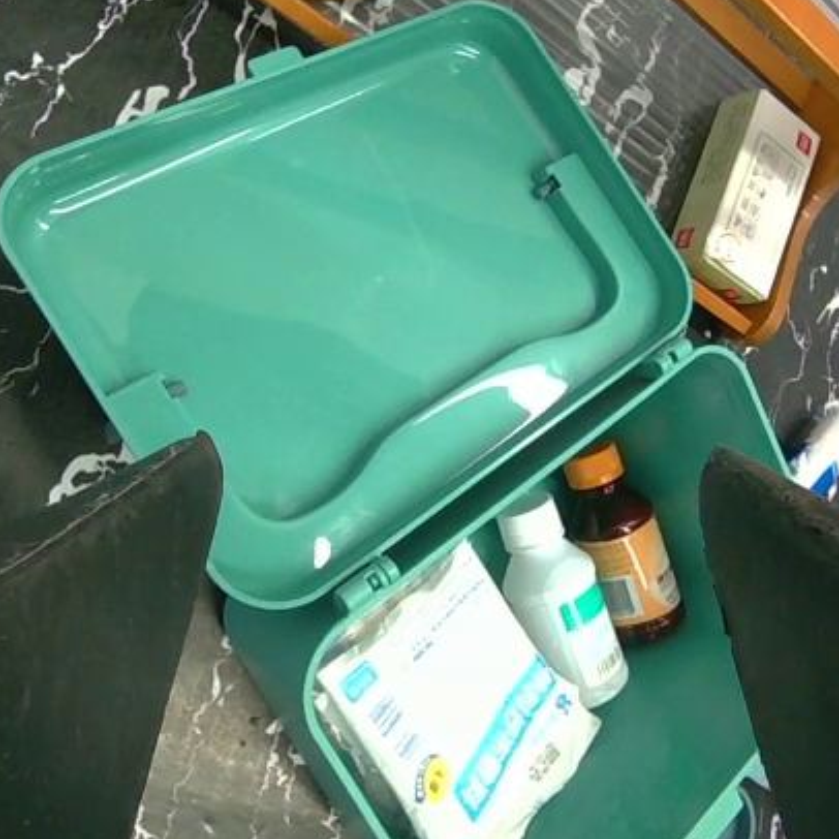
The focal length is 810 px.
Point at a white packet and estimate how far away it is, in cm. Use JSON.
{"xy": [459, 713], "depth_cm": 33.4}
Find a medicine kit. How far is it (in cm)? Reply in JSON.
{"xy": [377, 261], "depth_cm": 29.8}
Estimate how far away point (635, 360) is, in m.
0.305
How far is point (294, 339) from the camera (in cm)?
27.7
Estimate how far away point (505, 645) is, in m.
0.354
